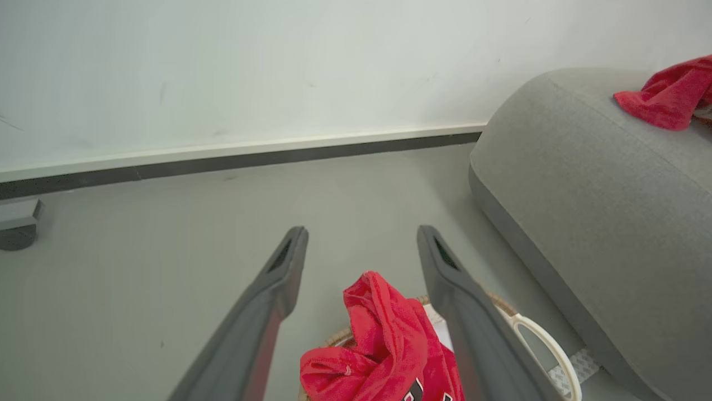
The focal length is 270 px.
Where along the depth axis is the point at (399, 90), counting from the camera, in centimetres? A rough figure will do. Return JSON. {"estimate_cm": 66}
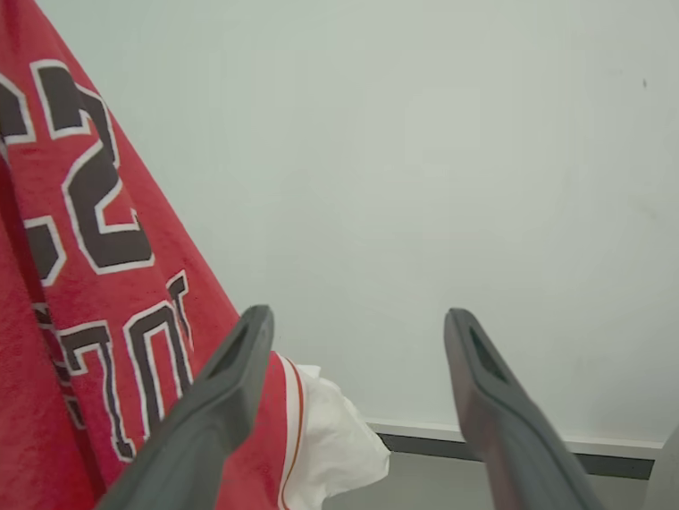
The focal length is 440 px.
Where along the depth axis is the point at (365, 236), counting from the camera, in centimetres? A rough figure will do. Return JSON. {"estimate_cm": 69}
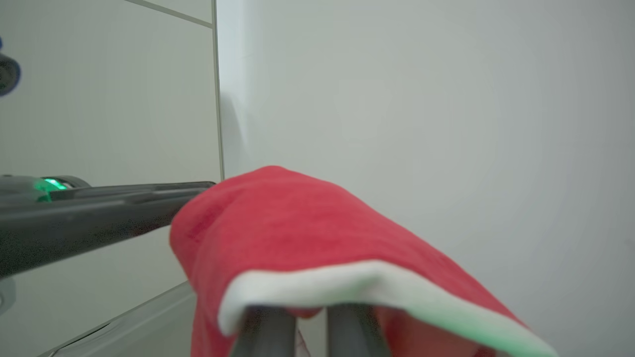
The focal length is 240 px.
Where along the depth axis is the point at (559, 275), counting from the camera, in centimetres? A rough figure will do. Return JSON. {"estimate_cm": 48}
